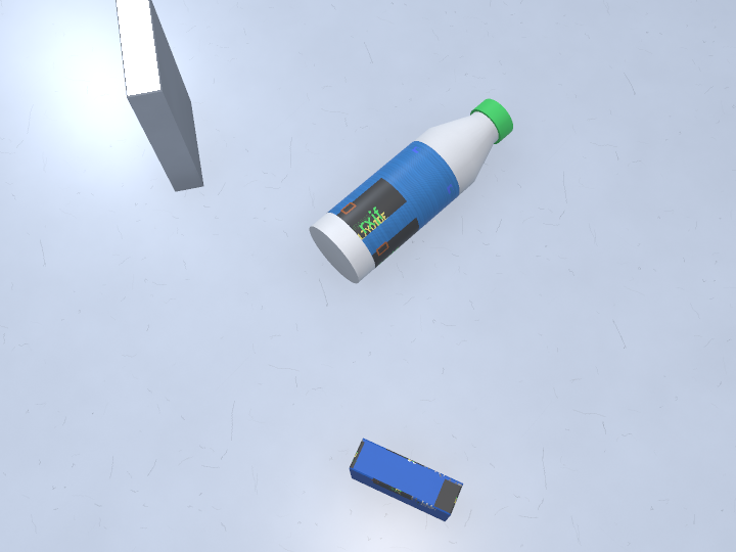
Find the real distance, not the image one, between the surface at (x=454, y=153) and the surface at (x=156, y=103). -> 19cm
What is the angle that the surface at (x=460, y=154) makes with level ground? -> 28 degrees
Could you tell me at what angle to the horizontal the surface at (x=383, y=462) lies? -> 0 degrees
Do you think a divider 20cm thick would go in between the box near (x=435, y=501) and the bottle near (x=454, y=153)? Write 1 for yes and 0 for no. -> 0
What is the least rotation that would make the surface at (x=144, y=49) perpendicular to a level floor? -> 90 degrees
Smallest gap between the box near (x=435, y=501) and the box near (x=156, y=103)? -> 22cm
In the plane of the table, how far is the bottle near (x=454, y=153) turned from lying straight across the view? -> 43 degrees
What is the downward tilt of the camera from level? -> 68 degrees
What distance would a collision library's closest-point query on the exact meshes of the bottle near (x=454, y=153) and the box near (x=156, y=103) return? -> 9cm
